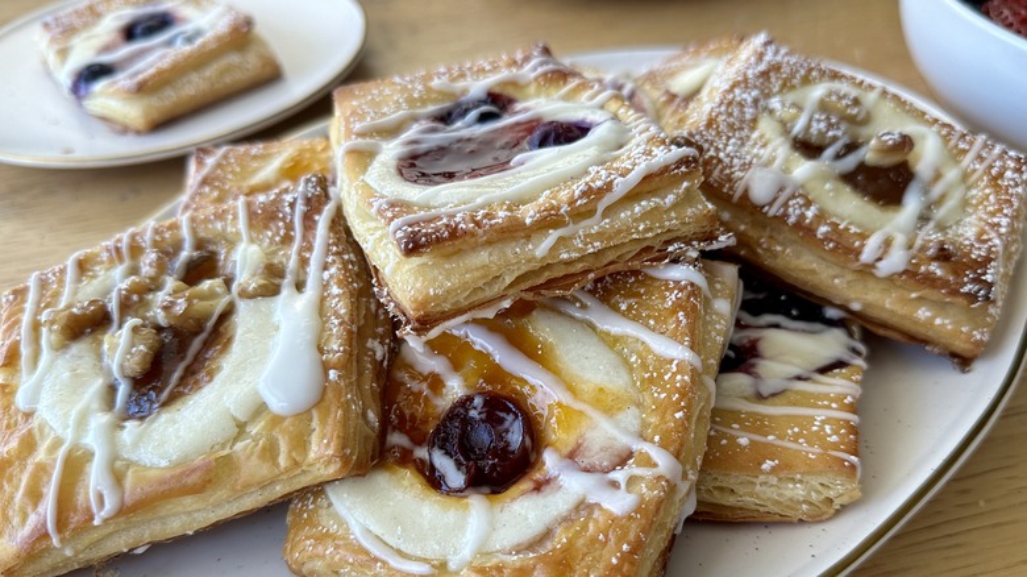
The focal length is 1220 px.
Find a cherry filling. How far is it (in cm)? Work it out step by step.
Pixel: (485, 141)
Edges: (396, 165), (590, 124)
Apparent size = √((590 − 396)² + (165 − 124)²) = 198 px
Actual size ≈ 4.8 cm
Distance from the camera = focal length × actual size / apparent size = 1220 × 4.8 / 198 = 29.6 cm
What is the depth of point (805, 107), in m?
0.312
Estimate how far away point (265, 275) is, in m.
0.283
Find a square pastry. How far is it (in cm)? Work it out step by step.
Pixel: (535, 436)
Edges: (294, 571), (728, 329)
Apparent size = √((728 − 294)² + (571 − 329)²) = 497 px
Actual size ≈ 10.5 cm
Distance from the camera = focal length × actual size / apparent size = 1220 × 10.5 / 497 = 25.8 cm
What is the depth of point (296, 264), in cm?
28.8
